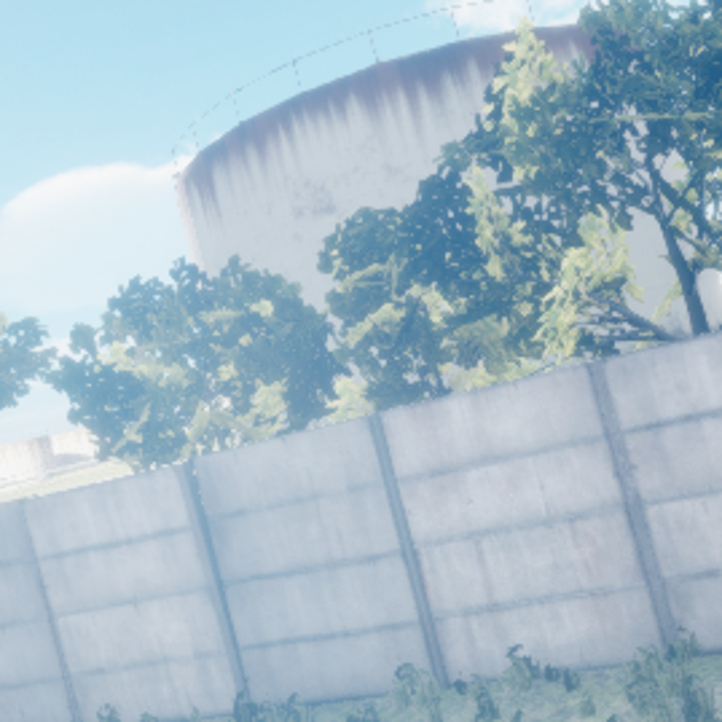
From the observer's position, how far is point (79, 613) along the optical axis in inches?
506

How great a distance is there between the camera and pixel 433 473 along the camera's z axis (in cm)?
1145

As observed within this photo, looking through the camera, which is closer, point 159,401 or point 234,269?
point 159,401

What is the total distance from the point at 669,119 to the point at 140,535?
9415 millimetres

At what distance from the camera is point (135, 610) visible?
12597mm

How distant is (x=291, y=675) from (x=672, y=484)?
5749 millimetres

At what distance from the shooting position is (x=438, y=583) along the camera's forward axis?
11499 mm

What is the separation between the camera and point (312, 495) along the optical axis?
1191 cm

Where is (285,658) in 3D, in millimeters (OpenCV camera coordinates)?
(-1094, 4200, 12114)

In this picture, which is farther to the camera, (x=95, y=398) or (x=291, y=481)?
(x=95, y=398)

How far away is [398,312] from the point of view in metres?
13.6

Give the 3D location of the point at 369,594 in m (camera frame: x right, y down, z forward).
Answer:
(0.07, 3.18, 11.76)

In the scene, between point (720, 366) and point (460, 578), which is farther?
point (460, 578)

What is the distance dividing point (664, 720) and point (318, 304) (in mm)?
70456

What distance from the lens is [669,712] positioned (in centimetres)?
887

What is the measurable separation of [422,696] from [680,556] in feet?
11.9

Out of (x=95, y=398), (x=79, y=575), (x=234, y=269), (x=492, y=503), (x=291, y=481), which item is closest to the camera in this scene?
(x=492, y=503)

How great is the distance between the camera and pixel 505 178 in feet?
49.5

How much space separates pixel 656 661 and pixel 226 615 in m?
5.68

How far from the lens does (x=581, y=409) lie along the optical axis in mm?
10928

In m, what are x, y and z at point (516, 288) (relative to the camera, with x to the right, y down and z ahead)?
(2.70, -1.28, 15.36)

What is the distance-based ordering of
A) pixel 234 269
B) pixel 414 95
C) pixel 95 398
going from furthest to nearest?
1. pixel 414 95
2. pixel 234 269
3. pixel 95 398

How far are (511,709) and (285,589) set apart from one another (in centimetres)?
342
